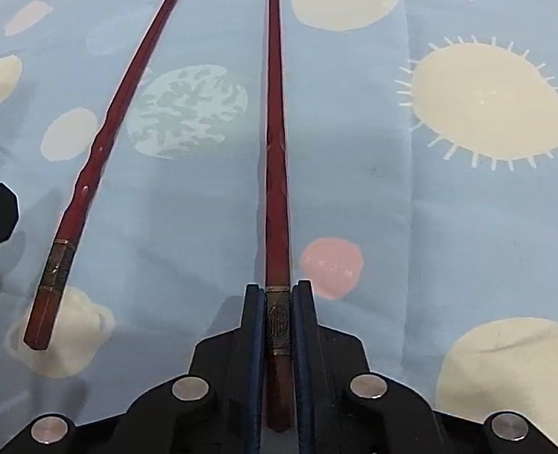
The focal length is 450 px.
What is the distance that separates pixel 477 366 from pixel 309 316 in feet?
0.168

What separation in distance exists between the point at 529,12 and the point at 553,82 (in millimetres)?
49

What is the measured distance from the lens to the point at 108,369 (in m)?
0.131

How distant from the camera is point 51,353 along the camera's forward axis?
0.448ft

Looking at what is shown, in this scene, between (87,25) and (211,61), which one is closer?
(211,61)

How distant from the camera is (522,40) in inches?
6.55

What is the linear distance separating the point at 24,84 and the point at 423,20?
20.5 cm

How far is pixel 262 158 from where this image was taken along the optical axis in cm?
15.8

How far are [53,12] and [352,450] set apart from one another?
0.292m

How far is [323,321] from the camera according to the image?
128mm

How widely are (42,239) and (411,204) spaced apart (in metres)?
0.135

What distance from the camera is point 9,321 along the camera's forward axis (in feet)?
0.474

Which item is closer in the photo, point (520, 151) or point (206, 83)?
point (520, 151)

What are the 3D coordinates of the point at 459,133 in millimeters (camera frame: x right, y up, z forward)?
(63, 32, 149)

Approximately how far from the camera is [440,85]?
161 mm

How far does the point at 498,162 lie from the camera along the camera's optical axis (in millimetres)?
141

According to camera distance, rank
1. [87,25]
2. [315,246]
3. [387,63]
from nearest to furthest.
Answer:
[315,246] < [387,63] < [87,25]

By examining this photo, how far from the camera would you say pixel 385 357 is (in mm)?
120

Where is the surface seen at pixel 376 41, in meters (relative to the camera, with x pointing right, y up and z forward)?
(0.041, 0.077, 0.177)

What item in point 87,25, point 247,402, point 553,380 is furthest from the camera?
point 87,25

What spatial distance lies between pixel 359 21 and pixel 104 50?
128 millimetres

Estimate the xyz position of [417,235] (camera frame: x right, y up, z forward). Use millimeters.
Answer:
(42, -3, 135)

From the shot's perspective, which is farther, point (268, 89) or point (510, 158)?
point (268, 89)
